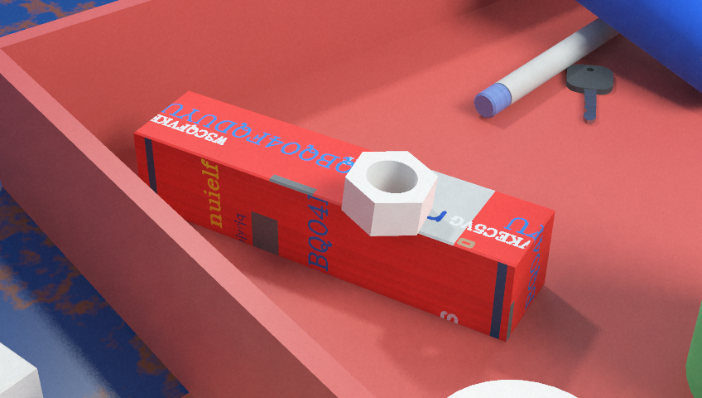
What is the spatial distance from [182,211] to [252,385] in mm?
149

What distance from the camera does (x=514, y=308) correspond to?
458mm

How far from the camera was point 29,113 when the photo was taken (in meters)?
0.475

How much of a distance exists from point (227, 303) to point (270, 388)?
0.102ft

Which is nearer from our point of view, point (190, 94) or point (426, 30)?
point (190, 94)

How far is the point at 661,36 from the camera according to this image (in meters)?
0.589

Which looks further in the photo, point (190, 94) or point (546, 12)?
point (546, 12)

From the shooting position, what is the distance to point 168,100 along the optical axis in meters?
0.577

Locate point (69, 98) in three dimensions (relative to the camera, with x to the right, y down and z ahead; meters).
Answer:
(-0.131, -0.047, 0.539)

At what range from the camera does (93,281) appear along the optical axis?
489mm

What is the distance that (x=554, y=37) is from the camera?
665 millimetres

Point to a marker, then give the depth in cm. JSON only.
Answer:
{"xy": [542, 68], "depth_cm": 61.1}

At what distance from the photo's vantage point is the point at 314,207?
47.7cm

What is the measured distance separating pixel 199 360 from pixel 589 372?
5.94 inches

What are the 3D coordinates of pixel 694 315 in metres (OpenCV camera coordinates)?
(0.142, 0.048, 0.478)

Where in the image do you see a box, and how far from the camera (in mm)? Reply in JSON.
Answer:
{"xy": [305, 222], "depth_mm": 485}

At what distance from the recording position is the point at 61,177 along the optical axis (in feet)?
1.551

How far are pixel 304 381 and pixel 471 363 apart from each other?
116mm

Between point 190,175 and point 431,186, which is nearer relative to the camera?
point 431,186
